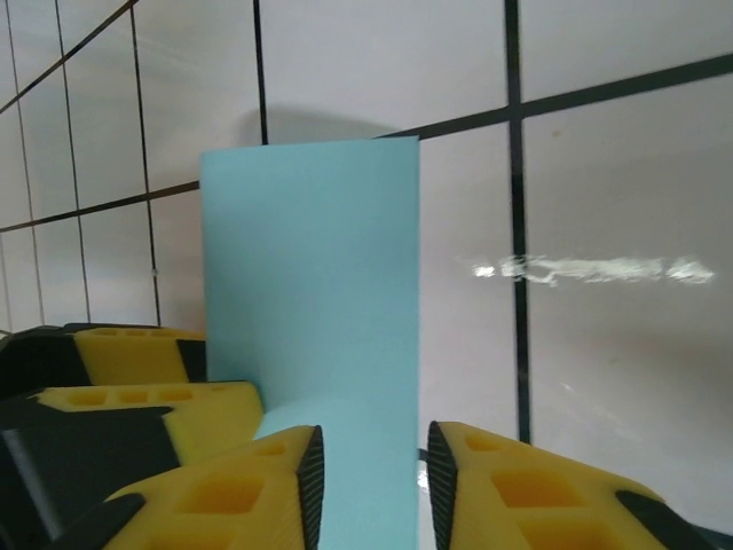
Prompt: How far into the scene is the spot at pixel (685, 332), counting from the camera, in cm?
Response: Approximately 9.8 cm.

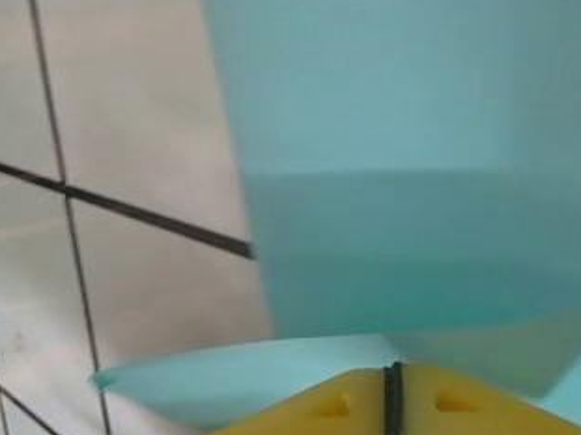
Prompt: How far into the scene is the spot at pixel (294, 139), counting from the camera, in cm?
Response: Approximately 14.0 cm.

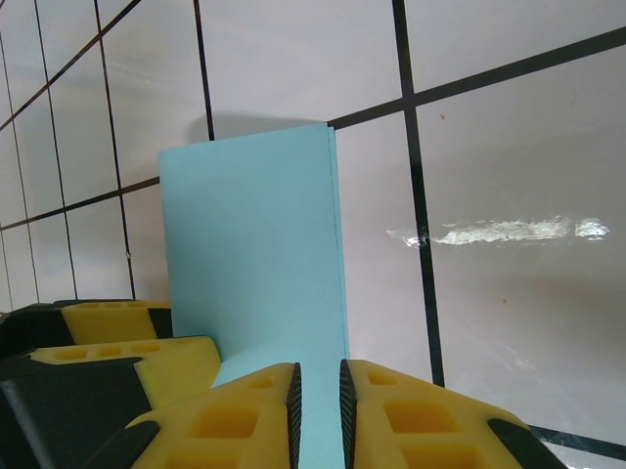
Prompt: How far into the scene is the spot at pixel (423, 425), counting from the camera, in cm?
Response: Approximately 7.1 cm.

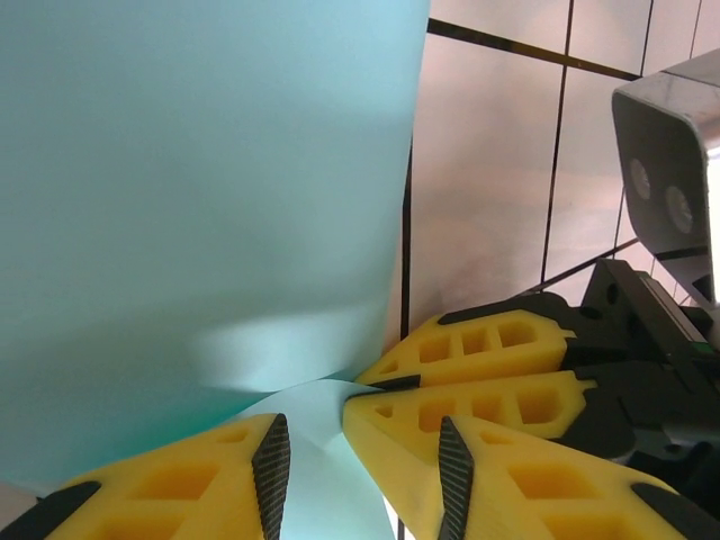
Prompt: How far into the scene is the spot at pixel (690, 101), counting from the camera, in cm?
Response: Approximately 8.1 cm.

